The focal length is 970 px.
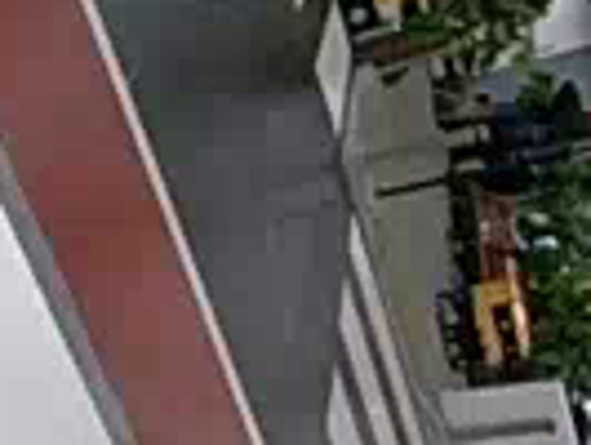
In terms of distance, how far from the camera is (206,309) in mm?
3471

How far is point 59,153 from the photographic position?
266.1cm

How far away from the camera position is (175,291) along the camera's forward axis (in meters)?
3.28

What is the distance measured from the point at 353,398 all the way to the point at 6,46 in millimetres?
3436

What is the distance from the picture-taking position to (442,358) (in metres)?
9.14

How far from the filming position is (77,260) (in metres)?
2.63

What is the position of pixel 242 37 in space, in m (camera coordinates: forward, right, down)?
(4.935, -0.283, -0.921)

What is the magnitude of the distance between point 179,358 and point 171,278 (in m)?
0.27

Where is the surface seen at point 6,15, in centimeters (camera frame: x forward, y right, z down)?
(251.0, -76.9, -55.9)

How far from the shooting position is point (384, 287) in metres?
7.24

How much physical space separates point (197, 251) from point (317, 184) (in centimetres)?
245.1

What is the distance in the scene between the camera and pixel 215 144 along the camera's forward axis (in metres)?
4.10

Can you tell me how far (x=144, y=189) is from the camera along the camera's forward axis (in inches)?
126.70

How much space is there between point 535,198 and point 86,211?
11.34 m

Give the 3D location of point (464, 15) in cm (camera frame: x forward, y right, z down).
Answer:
(890.4, 137.2, -176.3)

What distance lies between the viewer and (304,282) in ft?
16.52
